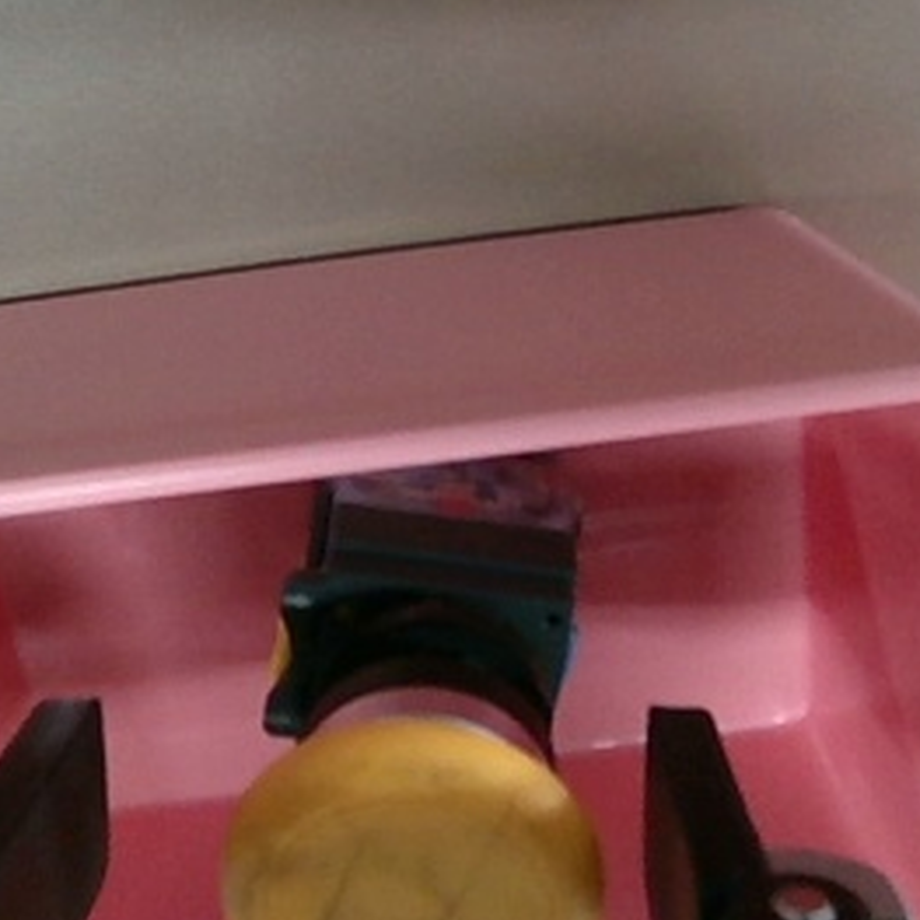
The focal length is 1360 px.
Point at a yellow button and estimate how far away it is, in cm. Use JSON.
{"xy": [414, 876], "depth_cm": 13.1}
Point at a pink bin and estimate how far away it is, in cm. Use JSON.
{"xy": [57, 501], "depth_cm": 12.9}
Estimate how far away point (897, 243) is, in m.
0.198
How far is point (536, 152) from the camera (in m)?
0.190
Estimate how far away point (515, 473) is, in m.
0.187
